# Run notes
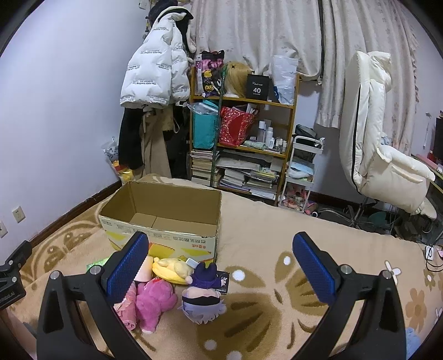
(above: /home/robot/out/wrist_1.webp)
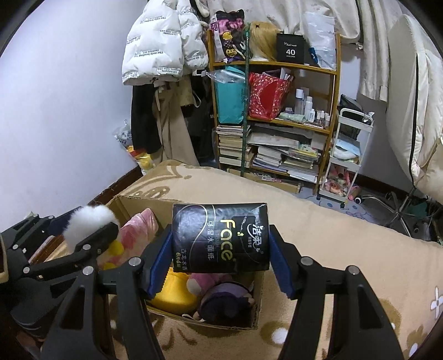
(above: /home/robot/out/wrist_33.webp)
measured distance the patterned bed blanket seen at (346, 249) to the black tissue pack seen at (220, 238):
13 inches
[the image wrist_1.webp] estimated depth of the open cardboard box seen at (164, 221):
17 inches
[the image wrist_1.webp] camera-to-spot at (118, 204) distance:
14 inches
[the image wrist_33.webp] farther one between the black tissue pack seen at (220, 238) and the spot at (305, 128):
the spot at (305, 128)
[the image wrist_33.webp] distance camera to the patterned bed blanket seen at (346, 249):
10 inches
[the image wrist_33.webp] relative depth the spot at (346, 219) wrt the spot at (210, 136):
-32 inches
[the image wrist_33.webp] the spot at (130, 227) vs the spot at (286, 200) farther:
the spot at (286, 200)
